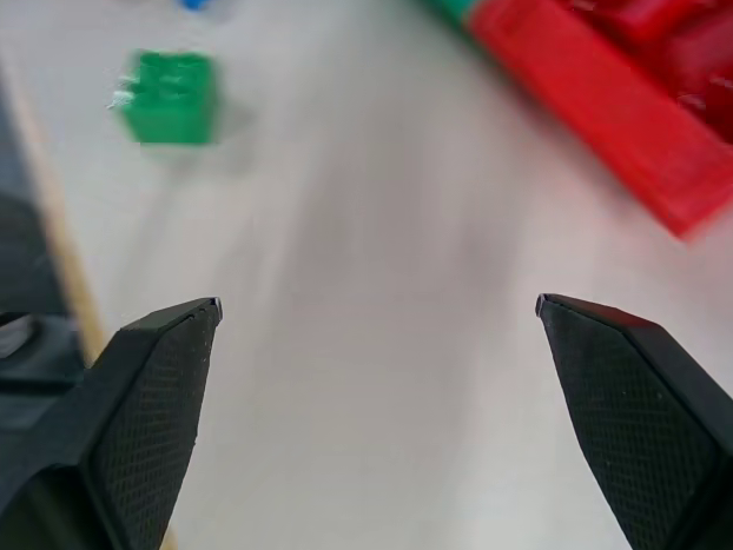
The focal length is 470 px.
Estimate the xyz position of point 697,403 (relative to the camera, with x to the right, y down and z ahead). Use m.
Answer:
(0.044, 0.017, 0.062)

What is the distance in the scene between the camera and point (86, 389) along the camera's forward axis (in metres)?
0.063

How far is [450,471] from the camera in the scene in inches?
5.32

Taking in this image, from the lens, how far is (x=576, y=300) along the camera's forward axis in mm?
99

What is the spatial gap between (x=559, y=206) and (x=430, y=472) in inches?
4.36

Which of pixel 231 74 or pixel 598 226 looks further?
pixel 231 74

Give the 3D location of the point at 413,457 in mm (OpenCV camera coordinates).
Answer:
(14, 54, 137)

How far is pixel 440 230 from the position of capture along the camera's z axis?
177 millimetres

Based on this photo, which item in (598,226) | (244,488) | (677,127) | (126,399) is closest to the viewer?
(126,399)

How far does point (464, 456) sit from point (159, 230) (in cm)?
13.1

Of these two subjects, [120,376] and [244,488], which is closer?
[120,376]

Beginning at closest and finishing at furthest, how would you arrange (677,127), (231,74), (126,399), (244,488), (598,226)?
1. (126,399)
2. (244,488)
3. (677,127)
4. (598,226)
5. (231,74)

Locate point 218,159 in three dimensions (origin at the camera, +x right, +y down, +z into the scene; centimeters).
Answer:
(-6.0, -4.7, 18.8)

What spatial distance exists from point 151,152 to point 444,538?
0.571ft

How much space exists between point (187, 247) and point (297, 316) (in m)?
0.050

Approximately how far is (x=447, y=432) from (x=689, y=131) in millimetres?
120

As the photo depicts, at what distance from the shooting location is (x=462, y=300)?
0.529 feet

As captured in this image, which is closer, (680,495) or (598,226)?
(680,495)

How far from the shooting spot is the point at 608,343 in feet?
0.257

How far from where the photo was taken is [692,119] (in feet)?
0.473

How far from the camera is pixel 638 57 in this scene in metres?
0.162

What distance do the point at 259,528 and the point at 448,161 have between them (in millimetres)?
147

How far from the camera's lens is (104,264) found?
164 millimetres
